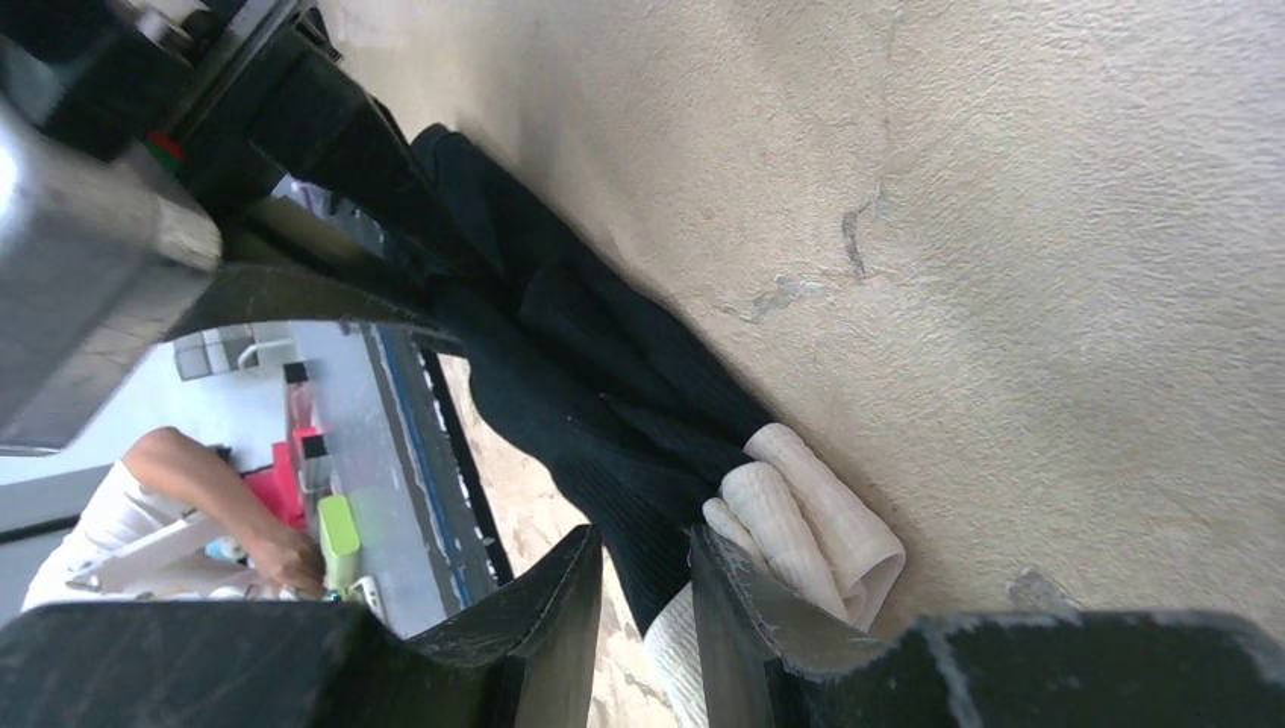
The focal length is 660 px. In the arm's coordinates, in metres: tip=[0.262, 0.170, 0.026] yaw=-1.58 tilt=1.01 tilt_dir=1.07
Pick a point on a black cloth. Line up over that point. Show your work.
Black cloth: at (608, 395)
Where the gripper would land: (676, 521)
Error right in the picture ≈ -0.035 m
Error up in the picture ≈ 0.020 m
Picture right, in the arm's axes = (cos(yaw), sin(yaw)) = (cos(-1.58), sin(-1.58)) = (-0.009, -1.000)
Picture up, in the arm's axes = (-sin(yaw), cos(yaw)) = (1.000, -0.009)
Move = error right · picture right + error up · picture up = -0.035 · (-0.009, -1.000) + 0.020 · (1.000, -0.009) = (0.020, 0.035) m
New position = tip + move = (0.262, 0.170) + (0.020, 0.035) = (0.282, 0.205) m
Length of the move = √(0.020² + 0.035²) = 0.040 m
Lined up already (within 0.02 m)? 0.040 ≥ 0.02, so no
